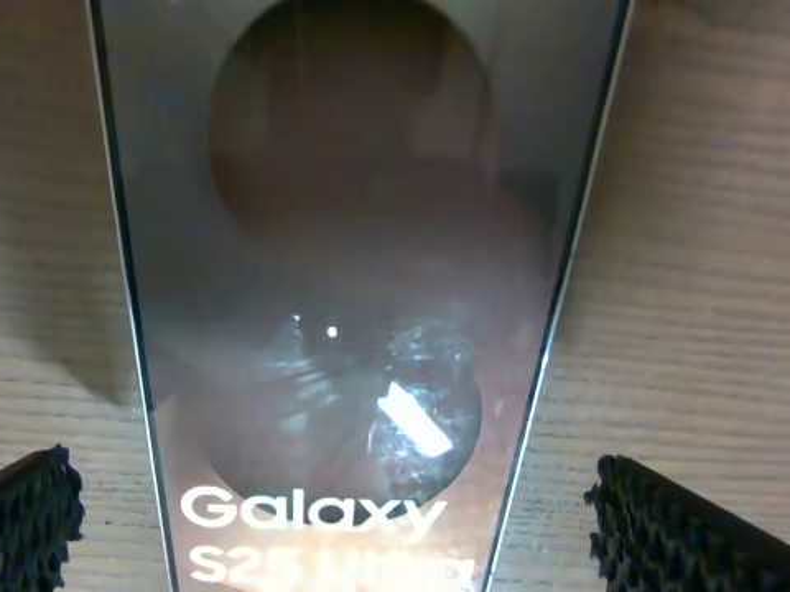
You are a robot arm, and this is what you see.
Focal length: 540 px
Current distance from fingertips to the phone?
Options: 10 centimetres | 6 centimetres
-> 6 centimetres
